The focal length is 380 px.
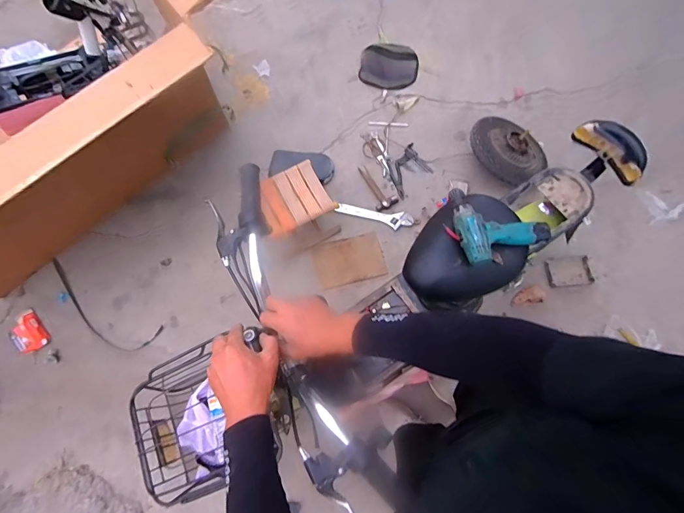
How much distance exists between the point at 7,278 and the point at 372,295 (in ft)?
5.00

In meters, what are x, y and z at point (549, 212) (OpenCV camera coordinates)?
(0.622, -0.132, 1.131)

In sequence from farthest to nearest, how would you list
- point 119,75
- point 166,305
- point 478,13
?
point 478,13 → point 166,305 → point 119,75

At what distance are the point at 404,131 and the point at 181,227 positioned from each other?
3.537 ft

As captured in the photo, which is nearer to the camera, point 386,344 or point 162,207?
point 386,344

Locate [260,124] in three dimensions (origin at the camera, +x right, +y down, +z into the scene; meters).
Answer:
(-0.366, -0.592, 1.702)

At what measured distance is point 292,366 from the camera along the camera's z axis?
60.3cm

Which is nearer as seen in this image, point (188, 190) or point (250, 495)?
point (250, 495)

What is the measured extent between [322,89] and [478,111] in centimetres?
74.0

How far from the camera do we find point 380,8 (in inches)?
79.22

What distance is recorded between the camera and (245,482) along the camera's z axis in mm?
438

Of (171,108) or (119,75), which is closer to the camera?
(119,75)

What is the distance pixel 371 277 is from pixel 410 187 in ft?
1.47

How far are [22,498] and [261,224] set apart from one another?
1.51m

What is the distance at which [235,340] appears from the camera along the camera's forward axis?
538mm

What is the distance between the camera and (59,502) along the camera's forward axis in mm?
1329

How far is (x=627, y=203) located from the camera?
1.60m

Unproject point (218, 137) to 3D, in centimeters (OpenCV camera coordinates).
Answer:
(-56.9, -54.8, 173.7)

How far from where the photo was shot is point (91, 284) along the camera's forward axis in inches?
62.66

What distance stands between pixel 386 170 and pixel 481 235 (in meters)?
0.96

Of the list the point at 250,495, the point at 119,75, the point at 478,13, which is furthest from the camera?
the point at 478,13

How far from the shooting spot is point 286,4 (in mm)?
1992

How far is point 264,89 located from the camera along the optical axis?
1834 mm
